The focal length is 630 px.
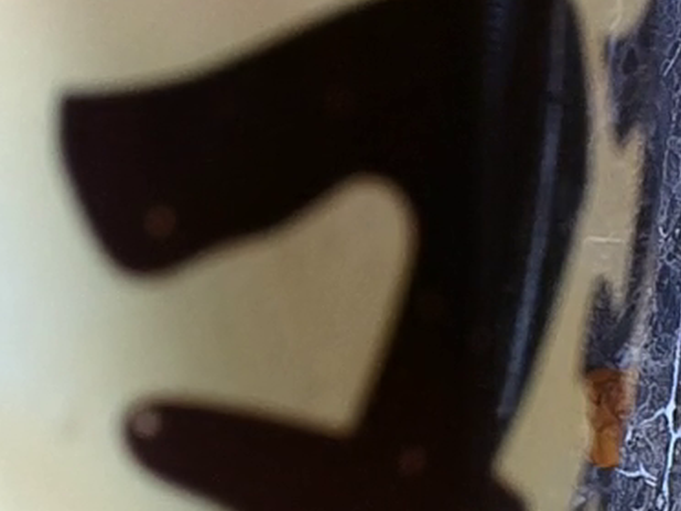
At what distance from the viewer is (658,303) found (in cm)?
56.8

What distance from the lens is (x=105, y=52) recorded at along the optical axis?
38 millimetres

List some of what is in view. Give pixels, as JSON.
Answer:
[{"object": "yellow-green bottle", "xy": [220, 292]}]

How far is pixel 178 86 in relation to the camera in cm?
3.9

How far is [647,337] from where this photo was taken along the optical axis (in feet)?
1.90
